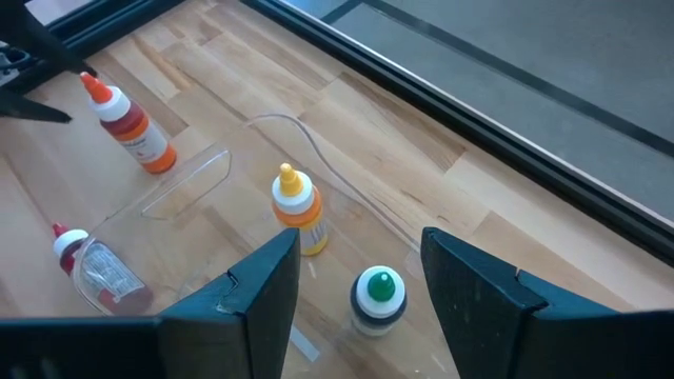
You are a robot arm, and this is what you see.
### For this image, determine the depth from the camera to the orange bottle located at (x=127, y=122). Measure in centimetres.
~29.0 cm.

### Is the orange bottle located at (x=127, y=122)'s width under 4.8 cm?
Yes.

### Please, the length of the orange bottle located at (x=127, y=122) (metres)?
~0.115 m.

